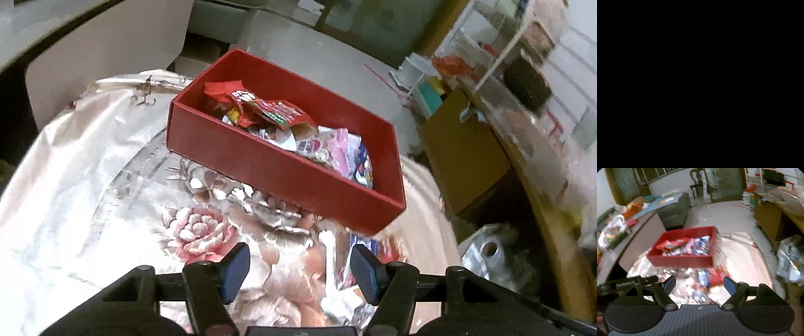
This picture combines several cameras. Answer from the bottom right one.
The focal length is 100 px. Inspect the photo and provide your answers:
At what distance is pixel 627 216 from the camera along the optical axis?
91.2 centimetres

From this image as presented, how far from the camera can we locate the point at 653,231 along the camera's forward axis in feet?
2.27

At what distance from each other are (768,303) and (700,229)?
0.42 metres

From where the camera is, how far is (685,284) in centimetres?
32.2

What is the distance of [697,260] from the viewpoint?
0.32 meters

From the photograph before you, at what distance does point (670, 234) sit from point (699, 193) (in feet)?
8.54

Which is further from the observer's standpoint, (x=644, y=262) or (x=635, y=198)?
(x=635, y=198)

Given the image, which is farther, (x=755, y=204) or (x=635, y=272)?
(x=755, y=204)

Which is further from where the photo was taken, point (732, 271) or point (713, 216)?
point (713, 216)

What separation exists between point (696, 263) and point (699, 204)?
5.823 ft

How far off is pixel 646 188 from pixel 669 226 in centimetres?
262.0

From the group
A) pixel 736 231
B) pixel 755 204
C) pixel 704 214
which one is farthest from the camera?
pixel 704 214

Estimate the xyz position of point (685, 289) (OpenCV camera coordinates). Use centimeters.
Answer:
(-5.1, 11.4, 30.7)

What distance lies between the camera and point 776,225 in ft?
1.47

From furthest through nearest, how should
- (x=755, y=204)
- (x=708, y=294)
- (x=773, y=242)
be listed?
(x=755, y=204) → (x=773, y=242) → (x=708, y=294)

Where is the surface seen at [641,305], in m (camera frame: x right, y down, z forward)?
(-0.039, 0.033, 0.050)

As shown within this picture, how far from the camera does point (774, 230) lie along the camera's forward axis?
491 millimetres

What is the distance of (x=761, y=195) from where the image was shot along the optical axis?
0.47m

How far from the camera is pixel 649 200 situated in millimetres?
1340

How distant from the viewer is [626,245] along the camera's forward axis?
1.367 feet

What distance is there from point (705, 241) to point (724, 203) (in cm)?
149.0

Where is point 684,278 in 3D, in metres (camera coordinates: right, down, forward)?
(-0.059, 0.083, 0.339)

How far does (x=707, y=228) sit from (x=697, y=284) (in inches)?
10.02
